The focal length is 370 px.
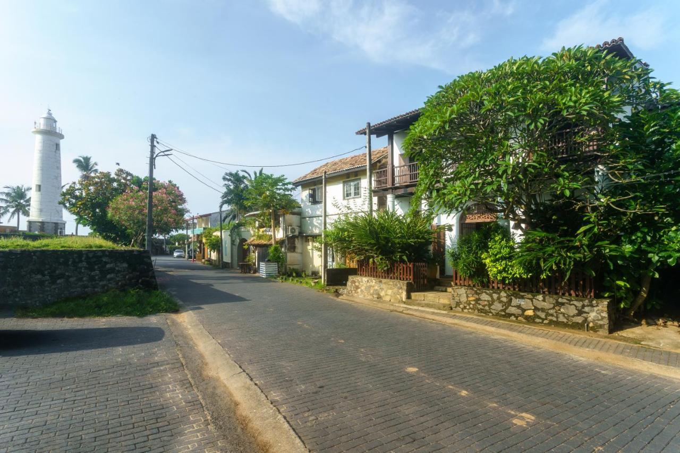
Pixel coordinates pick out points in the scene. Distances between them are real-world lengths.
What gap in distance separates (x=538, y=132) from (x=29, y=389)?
998 centimetres

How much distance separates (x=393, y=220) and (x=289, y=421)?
9.40m

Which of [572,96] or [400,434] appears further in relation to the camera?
[572,96]

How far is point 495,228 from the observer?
10258mm

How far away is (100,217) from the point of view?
2573 cm

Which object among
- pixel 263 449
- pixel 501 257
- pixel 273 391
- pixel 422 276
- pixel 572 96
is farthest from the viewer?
pixel 422 276

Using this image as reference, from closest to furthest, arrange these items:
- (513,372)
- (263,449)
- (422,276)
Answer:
(263,449), (513,372), (422,276)

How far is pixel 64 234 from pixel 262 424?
1625 inches

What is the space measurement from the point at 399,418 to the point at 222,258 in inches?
1327

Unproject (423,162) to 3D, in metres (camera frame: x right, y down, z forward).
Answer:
(2.23, -1.72, 9.94)

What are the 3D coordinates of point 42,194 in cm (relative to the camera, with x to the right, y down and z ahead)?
(-2746, -294, 3438)

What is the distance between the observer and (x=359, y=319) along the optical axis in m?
9.73

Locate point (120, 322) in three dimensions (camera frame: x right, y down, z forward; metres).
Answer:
(-5.44, 2.37, 9.22)

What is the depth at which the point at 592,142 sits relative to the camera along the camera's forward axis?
838 centimetres

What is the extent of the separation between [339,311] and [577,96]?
782cm

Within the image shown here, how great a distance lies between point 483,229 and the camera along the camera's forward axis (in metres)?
10.5

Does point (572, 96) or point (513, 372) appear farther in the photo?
point (572, 96)

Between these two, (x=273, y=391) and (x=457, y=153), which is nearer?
(x=273, y=391)

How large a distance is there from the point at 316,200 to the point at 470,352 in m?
17.2

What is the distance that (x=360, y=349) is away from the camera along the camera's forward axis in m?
6.84

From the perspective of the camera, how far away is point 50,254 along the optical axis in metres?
11.2

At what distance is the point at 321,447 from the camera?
11.6 ft

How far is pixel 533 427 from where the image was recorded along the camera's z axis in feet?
13.0
